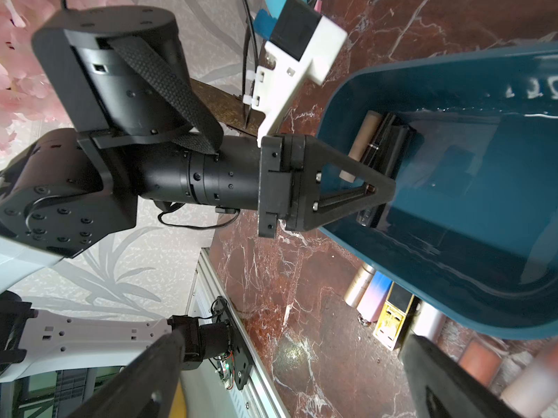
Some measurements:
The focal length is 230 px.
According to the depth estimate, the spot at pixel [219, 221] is 68.9 cm from the camera.
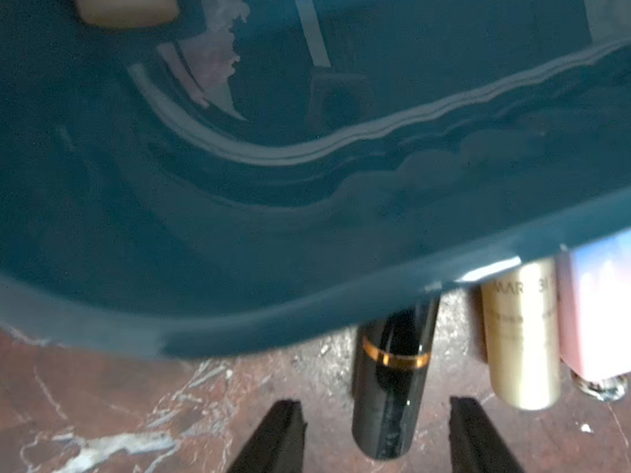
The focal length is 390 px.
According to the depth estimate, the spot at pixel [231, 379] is 13.2 cm from the camera.
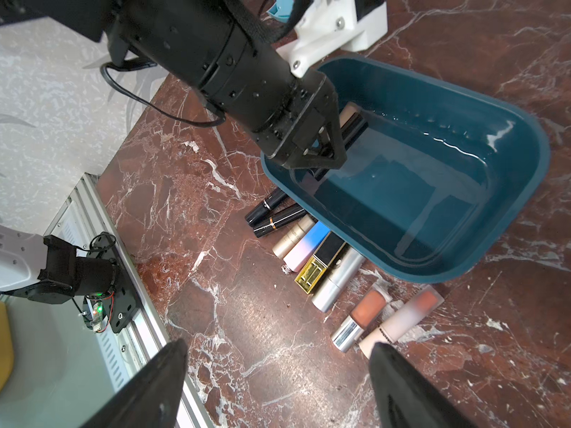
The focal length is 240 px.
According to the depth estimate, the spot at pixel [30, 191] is 55.3 cm from the camera.
